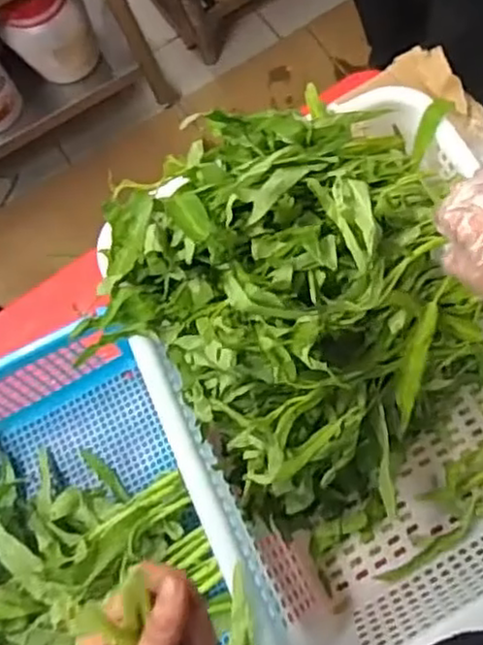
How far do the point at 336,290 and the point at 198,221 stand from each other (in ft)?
0.407

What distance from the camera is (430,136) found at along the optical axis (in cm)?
60.5

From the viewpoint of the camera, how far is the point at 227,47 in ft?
5.261

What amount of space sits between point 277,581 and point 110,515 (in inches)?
6.36

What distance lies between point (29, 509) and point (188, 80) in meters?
1.217

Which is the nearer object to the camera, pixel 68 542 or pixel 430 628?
pixel 430 628

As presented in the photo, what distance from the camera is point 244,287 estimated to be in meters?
0.524

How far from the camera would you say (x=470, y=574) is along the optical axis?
1.842ft

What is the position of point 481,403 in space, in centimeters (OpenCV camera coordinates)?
(23.2, 7.6, 64.2)

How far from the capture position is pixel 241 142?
581 mm

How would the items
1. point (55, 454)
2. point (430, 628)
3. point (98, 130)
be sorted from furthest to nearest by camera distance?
1. point (98, 130)
2. point (55, 454)
3. point (430, 628)

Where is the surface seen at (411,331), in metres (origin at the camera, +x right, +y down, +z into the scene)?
(0.147, 0.006, 0.573)

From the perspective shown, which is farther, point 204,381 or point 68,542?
point 68,542

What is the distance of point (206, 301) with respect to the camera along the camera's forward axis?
0.567 m

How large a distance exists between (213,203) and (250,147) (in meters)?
0.073

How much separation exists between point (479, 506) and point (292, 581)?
176 mm

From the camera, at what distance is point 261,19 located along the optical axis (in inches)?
62.41

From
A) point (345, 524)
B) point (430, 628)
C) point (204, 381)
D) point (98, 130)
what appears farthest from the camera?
point (98, 130)

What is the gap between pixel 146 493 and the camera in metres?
0.646

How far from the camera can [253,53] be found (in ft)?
5.305

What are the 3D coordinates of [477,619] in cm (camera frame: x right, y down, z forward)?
(16.8, 20.4, 49.2)

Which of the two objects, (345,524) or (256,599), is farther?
(345,524)

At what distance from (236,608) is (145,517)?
142 millimetres
